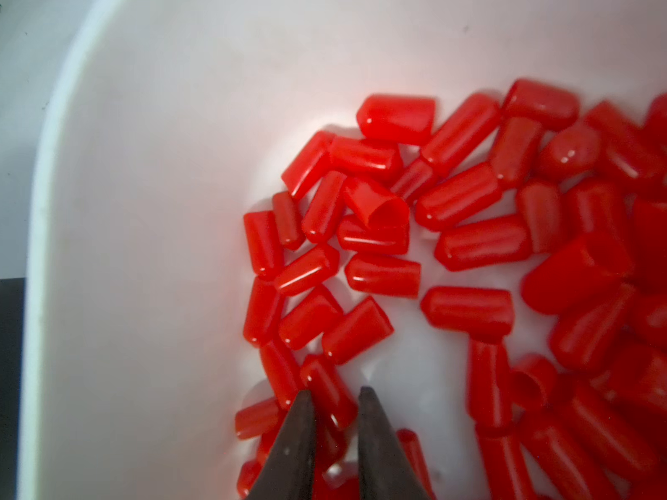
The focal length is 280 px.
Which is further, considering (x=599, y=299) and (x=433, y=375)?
(x=433, y=375)

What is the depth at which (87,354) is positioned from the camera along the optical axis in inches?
2.46

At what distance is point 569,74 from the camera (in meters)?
0.074

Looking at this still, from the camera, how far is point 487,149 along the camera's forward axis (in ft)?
0.274

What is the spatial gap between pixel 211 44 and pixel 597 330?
11.2 centimetres

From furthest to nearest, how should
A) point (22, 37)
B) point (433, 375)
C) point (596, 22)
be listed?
point (22, 37) → point (433, 375) → point (596, 22)

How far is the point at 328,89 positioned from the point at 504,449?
108 mm

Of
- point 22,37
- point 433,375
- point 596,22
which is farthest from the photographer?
point 22,37

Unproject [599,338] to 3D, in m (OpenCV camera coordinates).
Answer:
(0.066, 0.020, 0.070)

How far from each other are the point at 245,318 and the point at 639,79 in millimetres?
131

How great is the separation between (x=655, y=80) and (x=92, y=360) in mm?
146

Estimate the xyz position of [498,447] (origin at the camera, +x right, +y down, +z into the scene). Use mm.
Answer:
(45, 50, 78)

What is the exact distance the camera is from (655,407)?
63 mm

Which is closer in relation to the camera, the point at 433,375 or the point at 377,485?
the point at 377,485

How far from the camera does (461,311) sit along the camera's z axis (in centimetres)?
8.1

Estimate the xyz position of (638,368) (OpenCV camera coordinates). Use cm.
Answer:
(7.1, 2.6, 6.6)

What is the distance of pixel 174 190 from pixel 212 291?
0.033m

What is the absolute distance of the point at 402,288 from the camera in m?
0.087

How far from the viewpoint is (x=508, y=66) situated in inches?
2.97

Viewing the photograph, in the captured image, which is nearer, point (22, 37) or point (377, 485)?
point (377, 485)

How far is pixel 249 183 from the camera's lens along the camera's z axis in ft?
0.337

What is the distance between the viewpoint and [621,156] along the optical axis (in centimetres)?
6.9

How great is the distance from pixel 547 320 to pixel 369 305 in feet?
0.164
